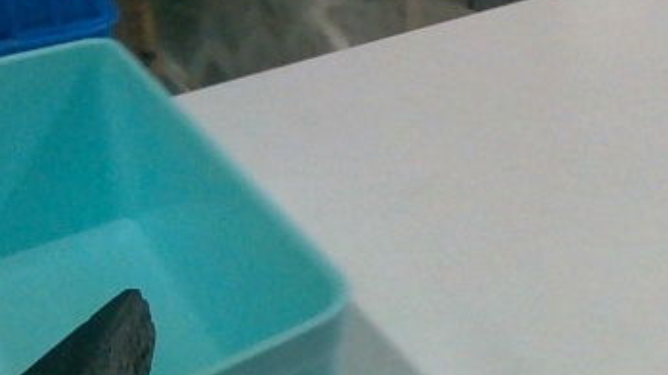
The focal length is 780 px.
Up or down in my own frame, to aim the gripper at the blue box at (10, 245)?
down
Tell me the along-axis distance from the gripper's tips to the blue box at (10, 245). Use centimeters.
24.7 centimeters
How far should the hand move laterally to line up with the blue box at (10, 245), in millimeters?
217 millimeters to the left
